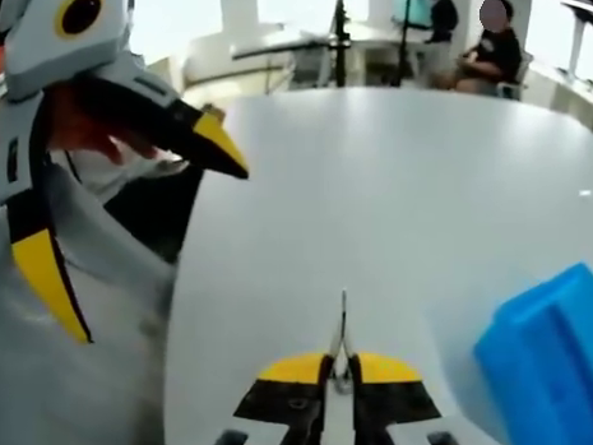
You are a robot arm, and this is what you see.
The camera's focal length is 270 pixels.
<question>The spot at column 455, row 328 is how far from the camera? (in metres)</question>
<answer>Estimated at 0.168 metres.</answer>
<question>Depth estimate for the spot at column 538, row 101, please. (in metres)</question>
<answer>Somewhere near 1.724 metres.</answer>
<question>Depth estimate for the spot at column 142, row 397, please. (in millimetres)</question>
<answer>About 152 millimetres.</answer>
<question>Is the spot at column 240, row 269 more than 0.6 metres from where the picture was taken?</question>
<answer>No</answer>
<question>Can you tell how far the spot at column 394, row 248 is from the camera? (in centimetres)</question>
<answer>Its depth is about 23.1 centimetres.</answer>
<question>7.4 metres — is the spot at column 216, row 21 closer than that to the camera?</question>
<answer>Yes</answer>
